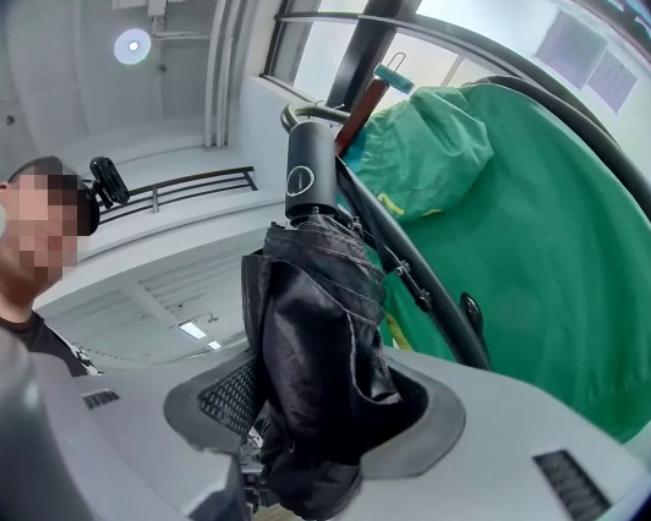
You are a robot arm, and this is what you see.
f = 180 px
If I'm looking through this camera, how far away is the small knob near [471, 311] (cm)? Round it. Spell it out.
Fifteen centimetres
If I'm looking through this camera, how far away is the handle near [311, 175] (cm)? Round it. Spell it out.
Eleven centimetres
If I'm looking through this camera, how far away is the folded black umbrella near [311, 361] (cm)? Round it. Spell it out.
Eight centimetres
